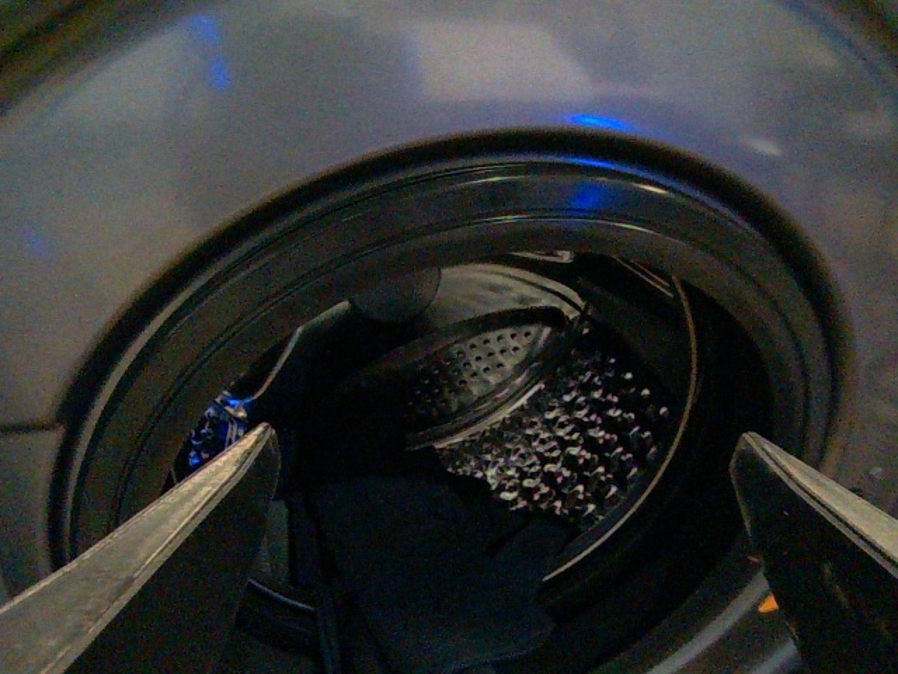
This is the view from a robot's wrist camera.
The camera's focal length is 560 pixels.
**In the end effector's frame, where vertically is the clothes at (x=420, y=563) compared with the gripper's line of pointing? [m] Roughly is fine. Return JSON. Use signs: + is up.**
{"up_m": -0.33}

**Measure the sideways offset of the clothes at (x=420, y=563) from the jaws. [m] Roughly is fine. Return JSON. Count right as positive.**
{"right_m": -0.03}

**Quick check: fingertips to the clothes at (x=420, y=563), along the approach axis, how far? [m] Roughly is fine. Return JSON.**
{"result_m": 0.24}

